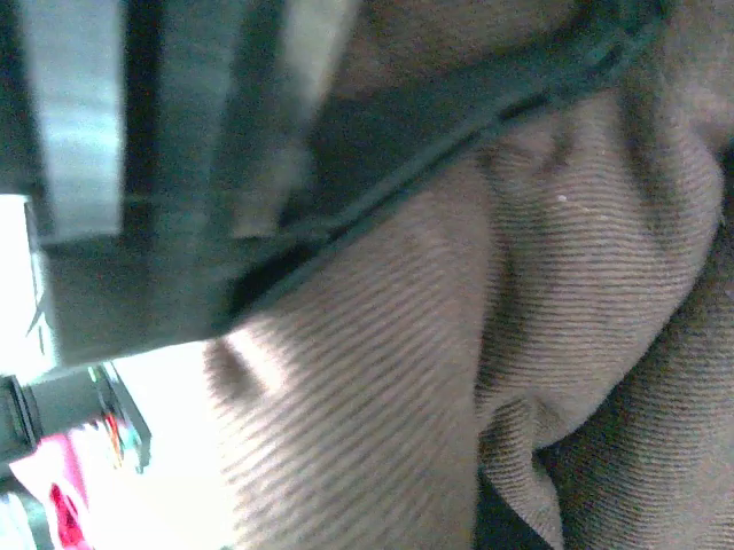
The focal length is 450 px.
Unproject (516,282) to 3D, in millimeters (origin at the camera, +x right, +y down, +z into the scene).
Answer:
(28, 1, 87)

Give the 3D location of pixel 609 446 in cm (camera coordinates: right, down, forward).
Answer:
(5.7, 4.0, 10.6)

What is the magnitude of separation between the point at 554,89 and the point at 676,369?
70mm

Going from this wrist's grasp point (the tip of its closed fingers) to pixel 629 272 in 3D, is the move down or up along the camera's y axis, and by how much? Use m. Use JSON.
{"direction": "up", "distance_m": 0.036}

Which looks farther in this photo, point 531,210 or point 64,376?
point 64,376

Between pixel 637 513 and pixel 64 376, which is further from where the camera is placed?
pixel 64 376

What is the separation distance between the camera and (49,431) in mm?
421

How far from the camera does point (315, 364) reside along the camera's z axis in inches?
2.52

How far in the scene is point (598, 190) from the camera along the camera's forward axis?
0.086 metres

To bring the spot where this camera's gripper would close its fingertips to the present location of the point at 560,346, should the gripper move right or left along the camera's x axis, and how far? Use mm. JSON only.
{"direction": "right", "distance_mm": 34}

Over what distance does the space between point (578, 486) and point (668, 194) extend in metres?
0.071

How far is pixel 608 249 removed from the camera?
0.084 metres

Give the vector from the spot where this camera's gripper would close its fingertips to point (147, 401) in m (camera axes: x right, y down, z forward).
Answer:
(-0.205, 0.079, 0.311)

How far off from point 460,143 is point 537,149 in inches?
1.27

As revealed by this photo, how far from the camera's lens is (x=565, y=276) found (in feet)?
0.275

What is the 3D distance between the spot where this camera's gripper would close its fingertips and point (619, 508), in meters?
0.060

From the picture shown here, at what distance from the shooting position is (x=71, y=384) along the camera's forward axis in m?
0.437

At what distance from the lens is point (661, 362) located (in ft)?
0.331

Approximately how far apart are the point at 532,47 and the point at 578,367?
2.29 inches

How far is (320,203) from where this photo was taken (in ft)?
0.168

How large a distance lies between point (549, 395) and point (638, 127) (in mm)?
58

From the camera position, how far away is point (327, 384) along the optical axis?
6.3 cm

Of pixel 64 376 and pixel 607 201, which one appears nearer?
pixel 607 201

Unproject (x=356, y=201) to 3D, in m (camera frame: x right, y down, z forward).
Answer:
(-0.002, -0.009, 0.052)
